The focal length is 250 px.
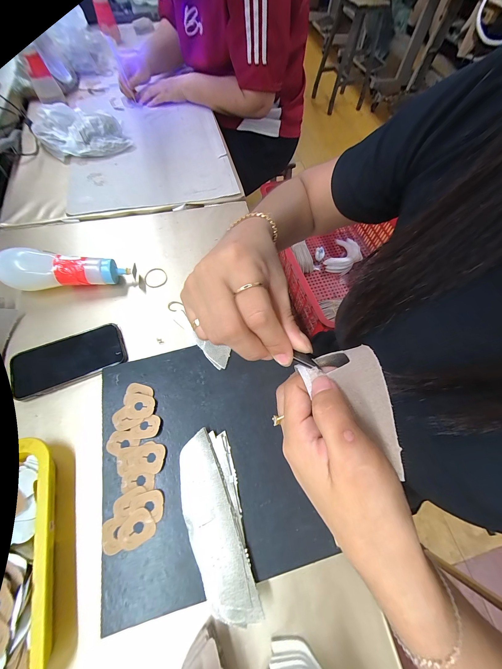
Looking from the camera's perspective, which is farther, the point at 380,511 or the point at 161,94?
the point at 161,94

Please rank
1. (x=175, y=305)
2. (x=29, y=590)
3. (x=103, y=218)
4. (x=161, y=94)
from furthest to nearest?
(x=161, y=94) > (x=103, y=218) > (x=175, y=305) > (x=29, y=590)

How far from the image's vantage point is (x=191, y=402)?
1.187 ft

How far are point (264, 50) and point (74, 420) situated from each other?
0.875 m

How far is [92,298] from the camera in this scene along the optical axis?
1.497ft

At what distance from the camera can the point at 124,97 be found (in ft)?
2.373

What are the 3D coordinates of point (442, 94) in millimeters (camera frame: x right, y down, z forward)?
(142, -178, 183)

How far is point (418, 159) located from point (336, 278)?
0.759 meters

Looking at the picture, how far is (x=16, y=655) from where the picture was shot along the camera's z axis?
0.770 ft

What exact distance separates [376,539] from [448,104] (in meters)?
0.284

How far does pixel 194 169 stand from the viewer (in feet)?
2.059

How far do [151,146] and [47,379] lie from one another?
24.71 inches

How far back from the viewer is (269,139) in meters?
0.807

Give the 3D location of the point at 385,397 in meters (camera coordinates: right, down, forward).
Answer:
(0.092, 0.043, 0.169)

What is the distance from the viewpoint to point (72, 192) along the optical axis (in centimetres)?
55.0

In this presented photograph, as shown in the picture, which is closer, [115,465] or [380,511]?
[380,511]

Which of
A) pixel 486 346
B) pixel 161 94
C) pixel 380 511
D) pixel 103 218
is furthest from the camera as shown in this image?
pixel 161 94

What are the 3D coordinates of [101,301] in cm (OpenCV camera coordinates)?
(-27.7, -6.2, 45.7)

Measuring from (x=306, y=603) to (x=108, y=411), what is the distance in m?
0.344

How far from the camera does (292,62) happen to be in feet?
2.247

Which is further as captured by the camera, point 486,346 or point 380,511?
point 486,346

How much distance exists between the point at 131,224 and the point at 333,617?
0.732 metres

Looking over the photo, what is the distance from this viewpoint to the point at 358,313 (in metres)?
0.236
